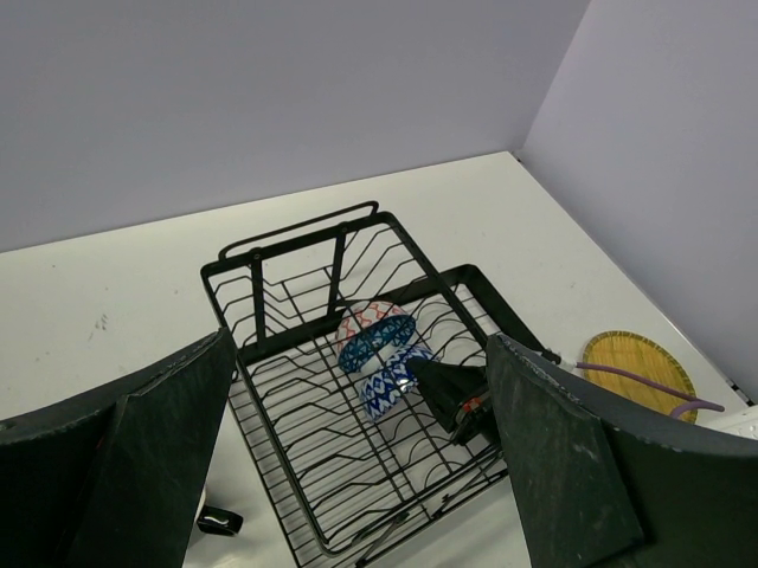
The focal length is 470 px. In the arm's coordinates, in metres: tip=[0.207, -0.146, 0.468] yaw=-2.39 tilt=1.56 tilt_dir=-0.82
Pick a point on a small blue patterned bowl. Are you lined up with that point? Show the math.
Small blue patterned bowl: at (383, 389)
Going straight down, the gripper lands at: (311, 507)
Error right in the picture ≈ 0.075 m
Error up in the picture ≈ 0.164 m
Picture right, in the arm's axes = (cos(yaw), sin(yaw)) = (cos(-2.39), sin(-2.39)) = (-0.731, -0.683)
Picture up, in the arm's axes = (-sin(yaw), cos(yaw)) = (0.683, -0.731)
Move = error right × picture right + error up × picture up = 0.075 × (-0.731, -0.683) + 0.164 × (0.683, -0.731) = (0.057, -0.171) m
Target = tip + move = (0.207, -0.146) + (0.057, -0.171) = (0.264, -0.317) m
Length of the move = √(0.057² + (-0.171)²) = 0.180 m
Lined up (within 0.02 m)? 0.180 ≥ 0.02, so no
